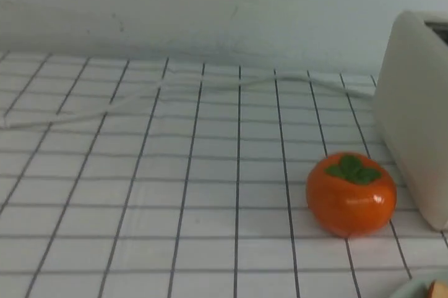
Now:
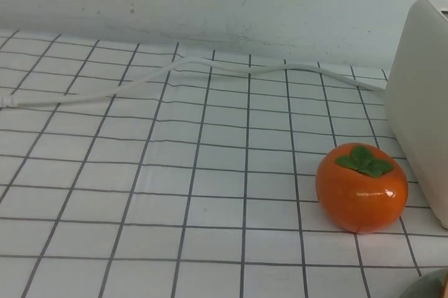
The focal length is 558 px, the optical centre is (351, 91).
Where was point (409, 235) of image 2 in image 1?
[399, 238]
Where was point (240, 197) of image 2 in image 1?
[232, 207]
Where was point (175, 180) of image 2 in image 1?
[168, 193]
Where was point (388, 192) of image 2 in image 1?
[377, 198]
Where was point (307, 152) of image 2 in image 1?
[297, 161]
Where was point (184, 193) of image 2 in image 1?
[176, 205]
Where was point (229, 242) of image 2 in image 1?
[222, 251]
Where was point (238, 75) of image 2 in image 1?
[228, 87]
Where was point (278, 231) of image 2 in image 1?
[270, 239]
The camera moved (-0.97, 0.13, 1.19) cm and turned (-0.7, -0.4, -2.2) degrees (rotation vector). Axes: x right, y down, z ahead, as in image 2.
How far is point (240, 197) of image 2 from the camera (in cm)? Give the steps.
Match in image 1: (232, 207)
Lens distortion: small
Corrected for the turn = (232, 207) rotated by (0.7, 0.4, 2.2) degrees = (232, 195)
Shift in x = 232 - 240 = -8 px, too small to triangulate
Depth by eye ~ 51.1 cm
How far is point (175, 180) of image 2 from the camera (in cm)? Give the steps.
Match in image 1: (168, 193)
Lens distortion: small
Corrected for the turn = (168, 193) rotated by (0.7, 0.4, 2.2) degrees = (169, 179)
Shift in x = 169 - 175 = -6 px, too small to triangulate
Depth by eye ~ 51.4 cm
